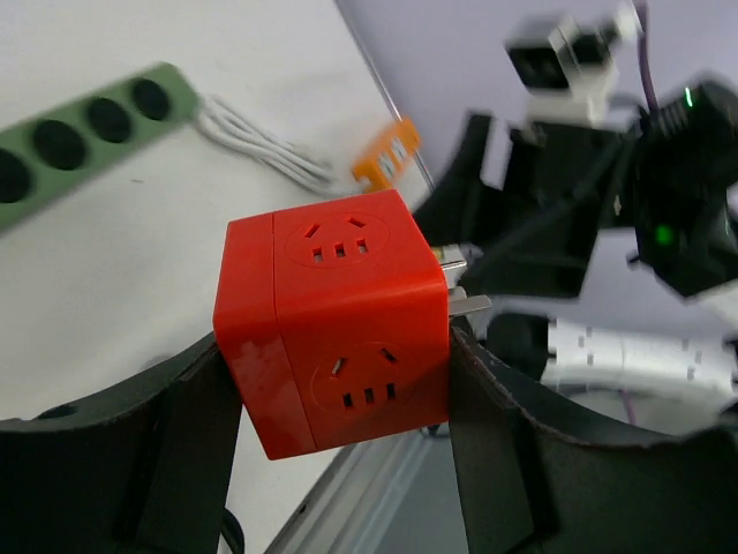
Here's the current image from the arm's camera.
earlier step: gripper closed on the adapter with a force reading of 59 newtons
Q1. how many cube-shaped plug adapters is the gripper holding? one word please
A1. one

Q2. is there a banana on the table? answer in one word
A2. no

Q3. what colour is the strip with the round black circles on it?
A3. muted green

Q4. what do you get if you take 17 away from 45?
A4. 45 minus 17 is 28.

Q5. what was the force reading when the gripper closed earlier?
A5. 59 newtons

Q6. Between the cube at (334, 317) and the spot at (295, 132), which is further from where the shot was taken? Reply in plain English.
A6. Of the pair the spot at (295, 132) and the cube at (334, 317), the one farther out is the spot at (295, 132).

